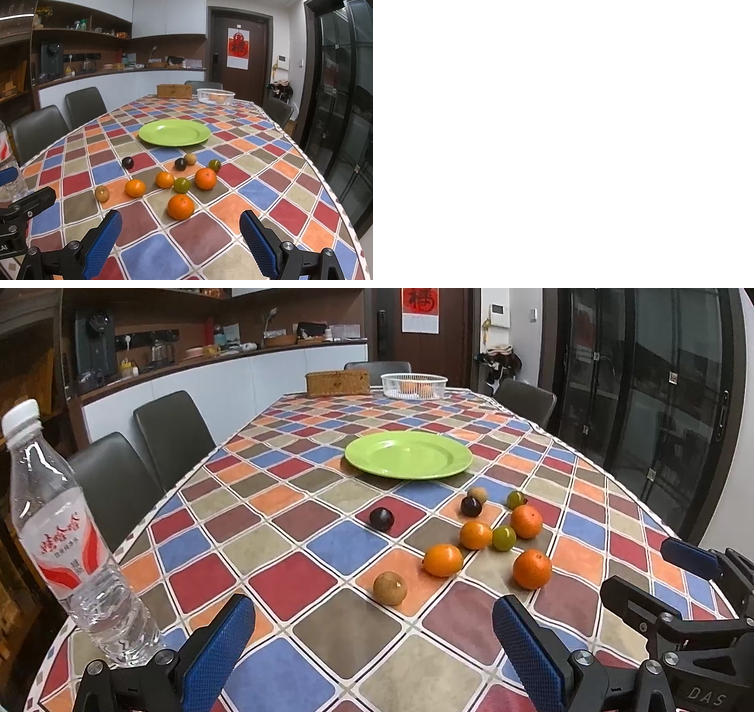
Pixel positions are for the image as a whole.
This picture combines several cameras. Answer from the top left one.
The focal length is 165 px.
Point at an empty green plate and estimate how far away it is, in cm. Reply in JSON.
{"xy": [174, 132], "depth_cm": 52.3}
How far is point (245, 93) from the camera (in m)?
2.31
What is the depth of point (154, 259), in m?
0.18
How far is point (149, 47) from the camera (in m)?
1.99
